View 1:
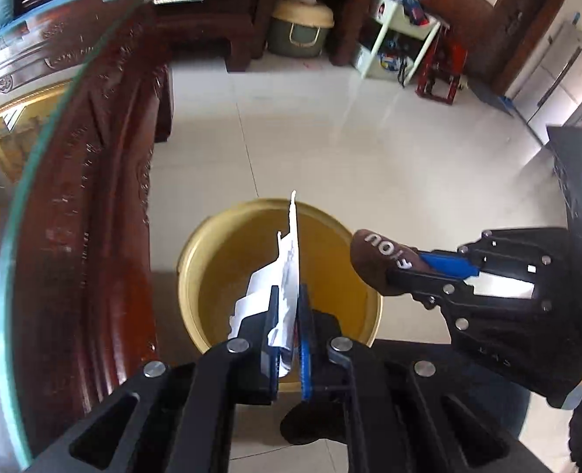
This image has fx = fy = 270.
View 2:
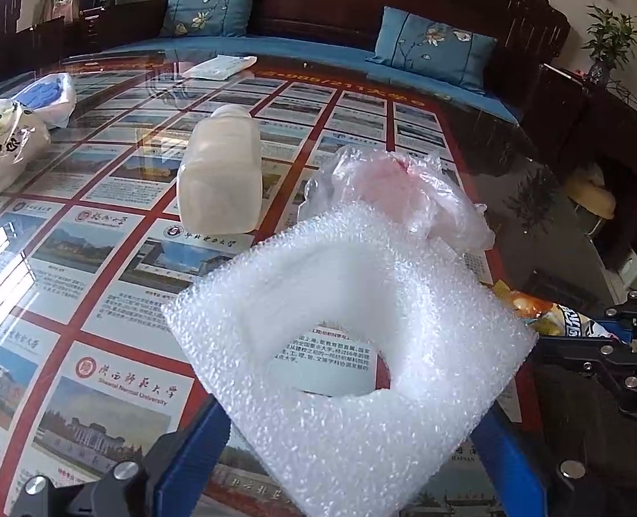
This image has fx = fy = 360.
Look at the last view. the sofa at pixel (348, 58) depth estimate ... 124.9 centimeters
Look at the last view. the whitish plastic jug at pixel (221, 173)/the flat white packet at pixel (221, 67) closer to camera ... the whitish plastic jug
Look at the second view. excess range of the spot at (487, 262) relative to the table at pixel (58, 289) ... 7.6 centimeters
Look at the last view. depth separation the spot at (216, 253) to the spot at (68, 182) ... 4.4 centimeters
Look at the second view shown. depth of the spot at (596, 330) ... 14.5 centimeters
